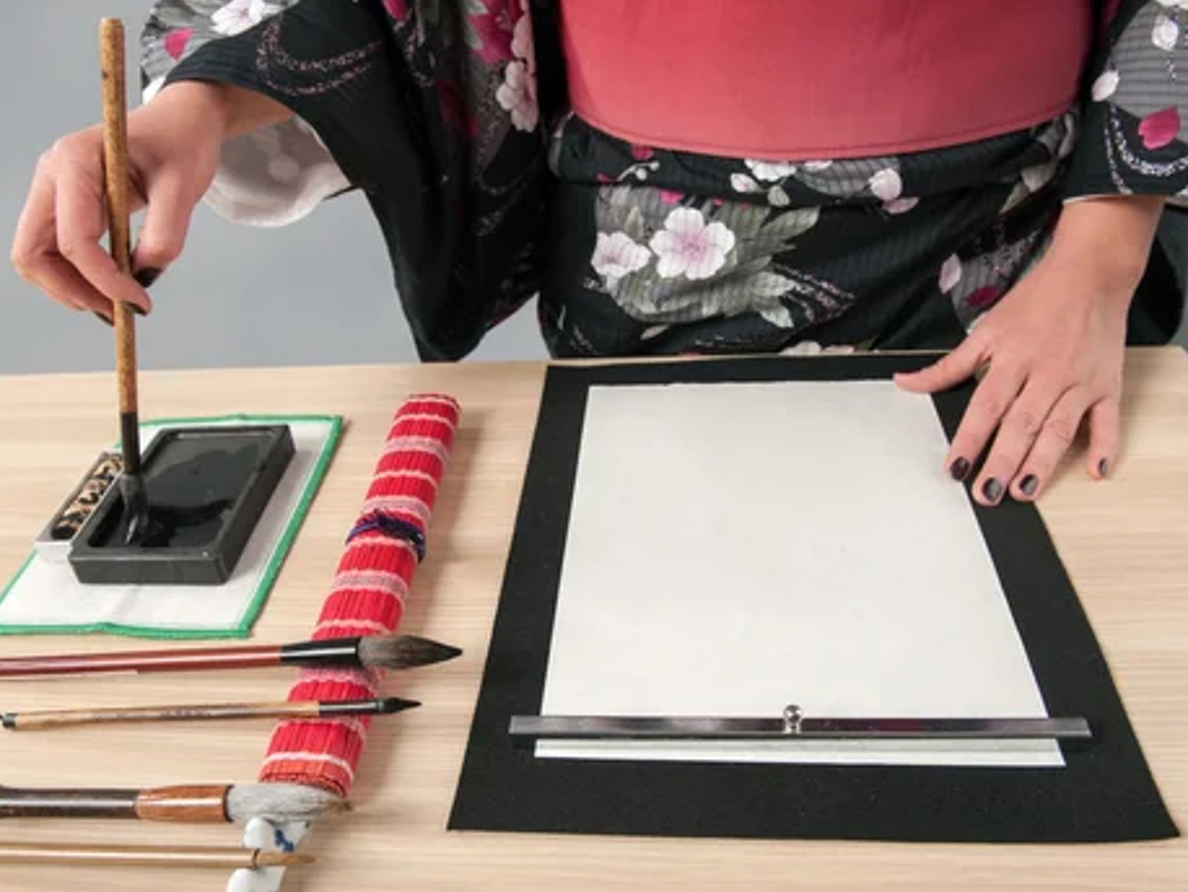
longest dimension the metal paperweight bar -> 26.8 cm
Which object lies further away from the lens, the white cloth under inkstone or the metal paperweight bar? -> the white cloth under inkstone
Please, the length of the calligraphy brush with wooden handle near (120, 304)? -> 28.4 cm
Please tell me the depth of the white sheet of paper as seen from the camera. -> 87.3 cm
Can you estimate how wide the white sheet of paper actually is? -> 24.2 cm
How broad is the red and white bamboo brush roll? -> 3.7 cm
